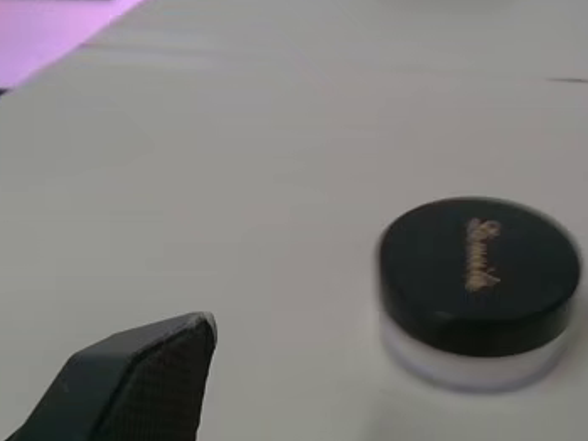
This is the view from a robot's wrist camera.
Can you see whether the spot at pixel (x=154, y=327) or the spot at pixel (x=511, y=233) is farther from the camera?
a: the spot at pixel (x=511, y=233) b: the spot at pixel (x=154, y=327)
a: the spot at pixel (x=511, y=233)

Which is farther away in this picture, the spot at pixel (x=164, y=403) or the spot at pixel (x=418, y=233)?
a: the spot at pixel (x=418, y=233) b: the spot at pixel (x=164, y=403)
a: the spot at pixel (x=418, y=233)

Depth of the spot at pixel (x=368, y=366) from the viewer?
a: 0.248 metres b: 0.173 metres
b: 0.173 metres

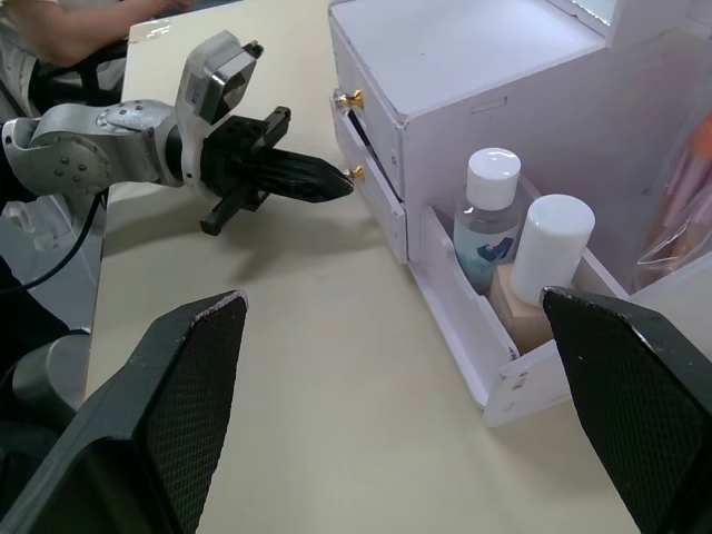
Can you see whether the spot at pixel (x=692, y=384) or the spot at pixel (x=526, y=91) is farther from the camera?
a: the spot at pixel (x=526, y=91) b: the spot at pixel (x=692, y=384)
a: the spot at pixel (x=526, y=91)

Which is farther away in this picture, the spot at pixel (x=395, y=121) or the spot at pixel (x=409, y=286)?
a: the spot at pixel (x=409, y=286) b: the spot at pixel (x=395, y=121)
a: the spot at pixel (x=409, y=286)

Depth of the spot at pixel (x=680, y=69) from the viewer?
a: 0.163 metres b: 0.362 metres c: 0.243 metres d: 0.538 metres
c: 0.243 metres

